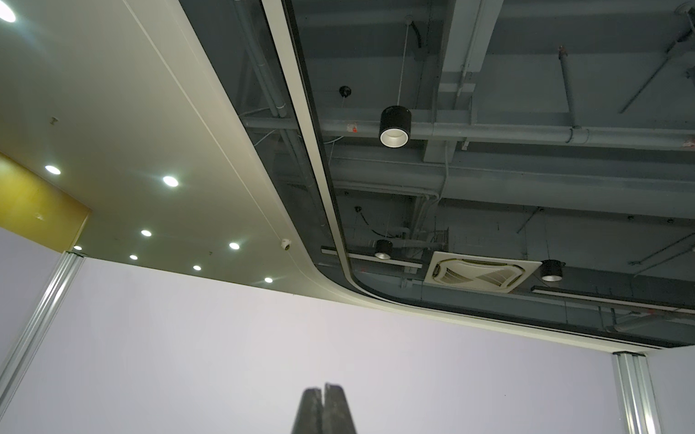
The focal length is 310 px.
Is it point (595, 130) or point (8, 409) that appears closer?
point (8, 409)

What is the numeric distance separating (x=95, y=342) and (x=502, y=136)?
207.1cm

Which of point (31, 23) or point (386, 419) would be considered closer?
point (386, 419)

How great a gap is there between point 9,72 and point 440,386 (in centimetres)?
294.3

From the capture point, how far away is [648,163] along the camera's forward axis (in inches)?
96.21

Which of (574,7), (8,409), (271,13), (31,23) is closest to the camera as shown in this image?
(8,409)

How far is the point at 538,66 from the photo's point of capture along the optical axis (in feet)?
7.34

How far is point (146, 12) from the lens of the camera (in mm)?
1442

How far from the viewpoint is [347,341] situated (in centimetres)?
60.0

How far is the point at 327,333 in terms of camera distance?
1.996 feet

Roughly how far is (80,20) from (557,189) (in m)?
3.17

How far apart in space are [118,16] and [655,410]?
2.24 m

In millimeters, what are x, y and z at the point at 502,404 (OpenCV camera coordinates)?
(262, 300, 541)

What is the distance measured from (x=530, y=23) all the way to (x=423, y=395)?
89.04 inches

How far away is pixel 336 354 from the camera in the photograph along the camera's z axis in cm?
59.0

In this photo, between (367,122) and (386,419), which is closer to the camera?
(386,419)

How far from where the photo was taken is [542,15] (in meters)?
2.00

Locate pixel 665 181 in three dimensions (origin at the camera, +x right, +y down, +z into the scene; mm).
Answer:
(2170, -219, 2346)

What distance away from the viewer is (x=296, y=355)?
0.59 metres

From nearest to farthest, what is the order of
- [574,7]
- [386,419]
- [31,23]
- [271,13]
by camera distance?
[386,419] < [271,13] < [31,23] < [574,7]

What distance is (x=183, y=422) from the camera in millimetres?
555

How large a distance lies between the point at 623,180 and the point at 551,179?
44.4cm

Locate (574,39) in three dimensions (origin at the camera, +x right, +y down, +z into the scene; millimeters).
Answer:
(1388, -1023, 2090)
